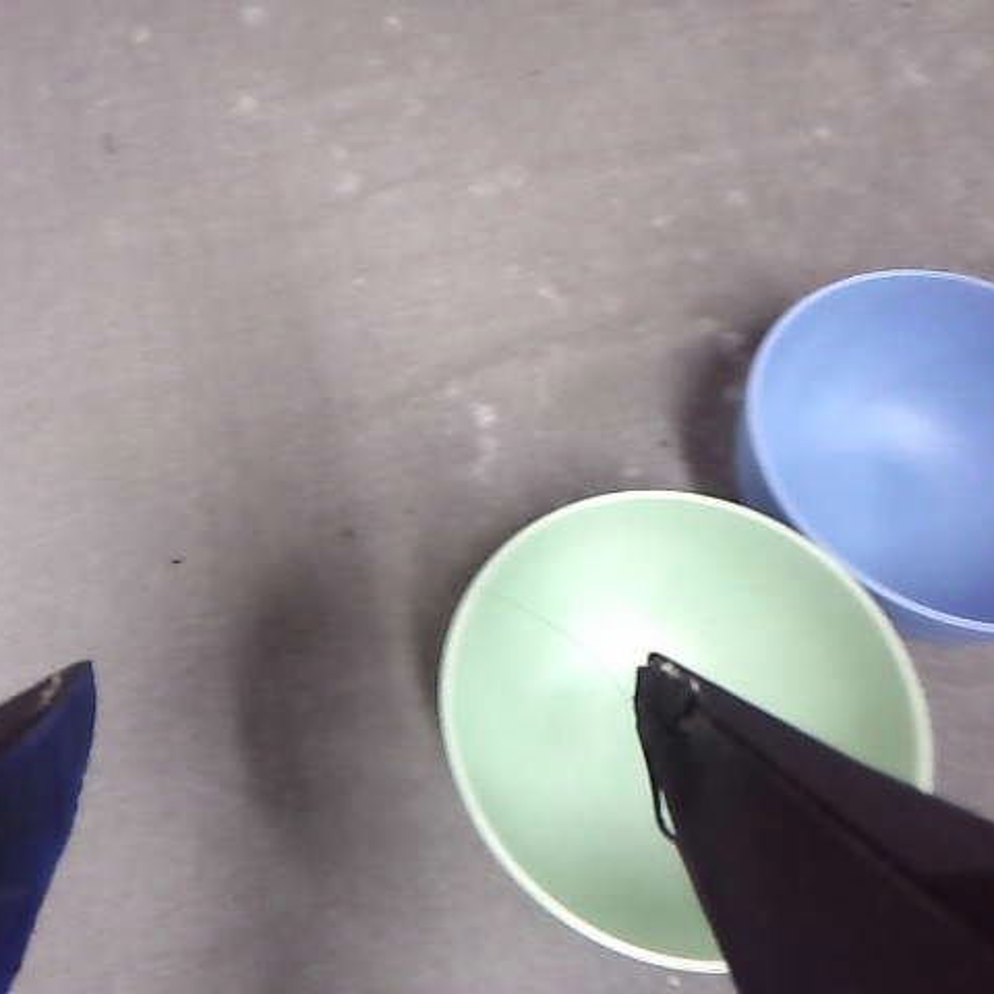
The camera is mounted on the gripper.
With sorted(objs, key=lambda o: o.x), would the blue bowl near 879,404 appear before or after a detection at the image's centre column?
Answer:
After.
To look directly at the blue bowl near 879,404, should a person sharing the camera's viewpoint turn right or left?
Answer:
Right.
